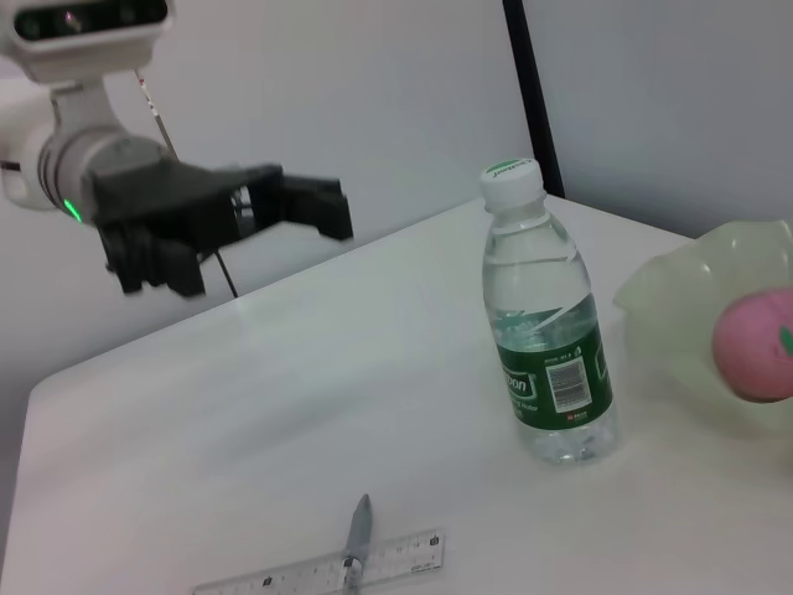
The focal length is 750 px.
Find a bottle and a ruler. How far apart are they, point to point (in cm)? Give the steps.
Bottle: at (545, 336), depth ≈ 40.1 cm
Ruler: at (322, 569), depth ≈ 41.6 cm
Difference in the image plane ≈ 17.7 cm
Depth difference = 41.6 − 40.1 = 1.5 cm
Distance = √(difference in the image plane² + depth difference²) = √(17.7² + 1.5²) = 17.8 cm
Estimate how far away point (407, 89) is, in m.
0.84
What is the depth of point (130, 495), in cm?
54.4
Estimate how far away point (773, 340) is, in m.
0.41
